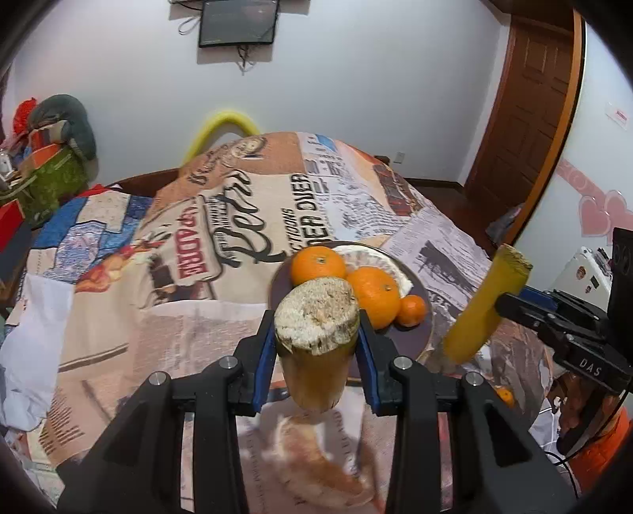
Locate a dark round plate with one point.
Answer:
(421,335)

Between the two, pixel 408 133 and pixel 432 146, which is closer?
pixel 408 133

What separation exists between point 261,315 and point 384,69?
164.1 centimetres

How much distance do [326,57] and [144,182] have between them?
1.172 m

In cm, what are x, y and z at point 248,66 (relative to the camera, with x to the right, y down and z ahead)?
(-37.3, -102.5, 98.6)

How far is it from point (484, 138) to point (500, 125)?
22.0cm

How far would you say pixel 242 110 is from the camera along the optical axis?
1.165 metres

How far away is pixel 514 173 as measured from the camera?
1446mm

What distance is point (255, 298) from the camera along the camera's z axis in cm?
26.8

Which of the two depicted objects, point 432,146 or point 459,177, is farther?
point 459,177

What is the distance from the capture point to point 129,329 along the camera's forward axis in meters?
0.216

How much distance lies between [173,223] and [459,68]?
2.143m

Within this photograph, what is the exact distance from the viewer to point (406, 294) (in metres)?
0.289

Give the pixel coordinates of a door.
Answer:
(526, 119)

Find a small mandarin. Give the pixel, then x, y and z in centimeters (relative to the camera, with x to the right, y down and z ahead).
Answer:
[411,311], at (10.2, 6.1, 24.5)

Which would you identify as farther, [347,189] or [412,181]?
[412,181]

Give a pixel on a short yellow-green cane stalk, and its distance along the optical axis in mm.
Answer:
(316, 316), 92 mm

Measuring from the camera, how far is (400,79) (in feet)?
4.121

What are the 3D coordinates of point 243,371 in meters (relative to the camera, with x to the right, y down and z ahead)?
(-0.026, 0.040, 0.075)

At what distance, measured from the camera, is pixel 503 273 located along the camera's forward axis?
0.142 meters

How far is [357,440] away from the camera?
0.161 m
